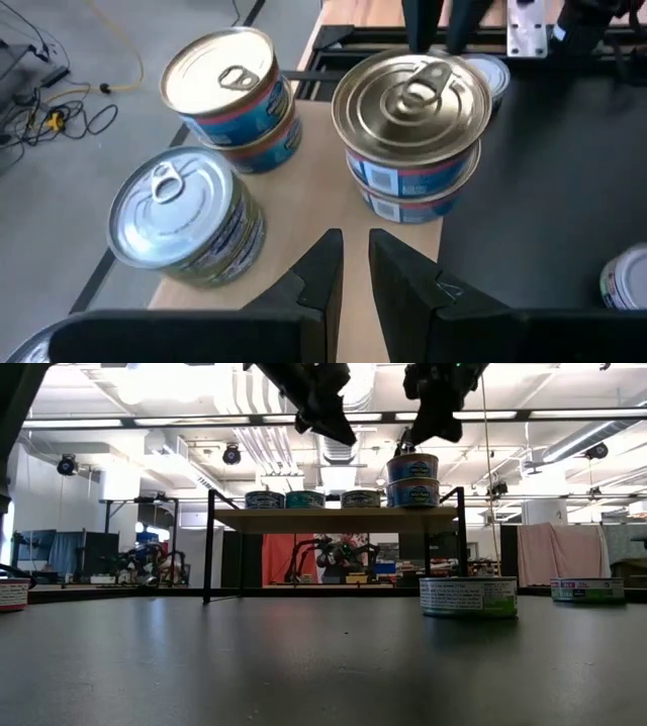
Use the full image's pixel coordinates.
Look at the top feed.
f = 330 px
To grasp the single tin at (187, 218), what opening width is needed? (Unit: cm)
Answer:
10.2 cm
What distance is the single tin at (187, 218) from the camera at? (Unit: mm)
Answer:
200 mm
